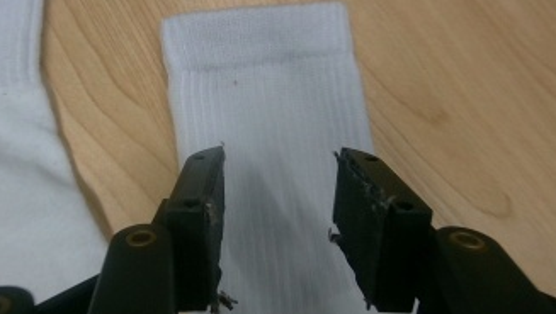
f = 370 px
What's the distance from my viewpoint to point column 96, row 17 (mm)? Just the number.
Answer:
134
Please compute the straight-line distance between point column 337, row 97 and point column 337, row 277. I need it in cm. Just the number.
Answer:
6.6
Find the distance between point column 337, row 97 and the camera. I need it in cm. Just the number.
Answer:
14.4
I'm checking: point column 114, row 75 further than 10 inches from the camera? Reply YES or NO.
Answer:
NO.
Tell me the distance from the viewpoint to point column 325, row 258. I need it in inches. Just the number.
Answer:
5.1
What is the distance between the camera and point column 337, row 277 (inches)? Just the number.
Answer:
5.1
